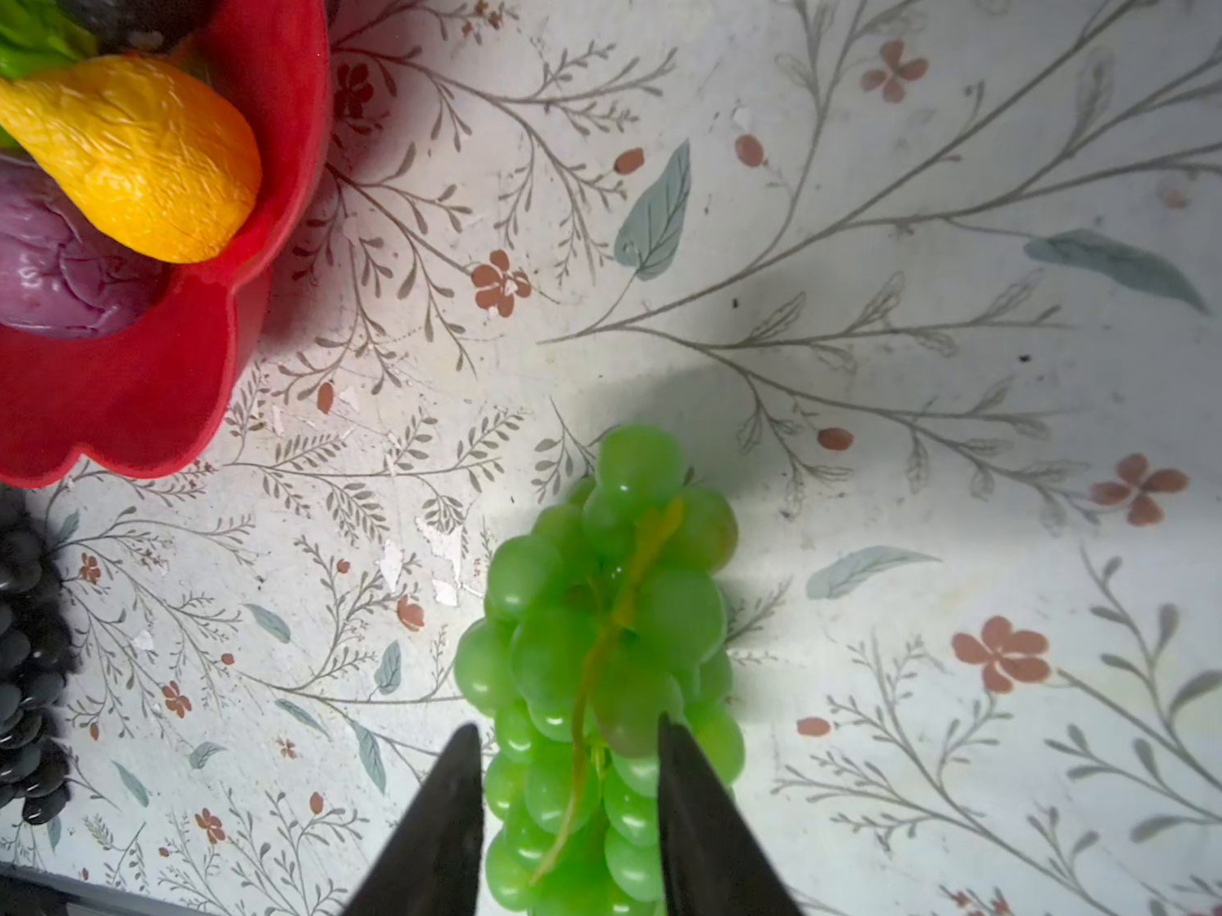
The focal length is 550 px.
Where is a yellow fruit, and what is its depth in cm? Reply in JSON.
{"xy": [148, 149], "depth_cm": 15.0}
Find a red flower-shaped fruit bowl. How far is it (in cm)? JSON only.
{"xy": [121, 401], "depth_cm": 19.4}
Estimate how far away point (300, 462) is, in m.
0.207
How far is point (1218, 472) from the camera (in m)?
0.116
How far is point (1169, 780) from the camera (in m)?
0.128
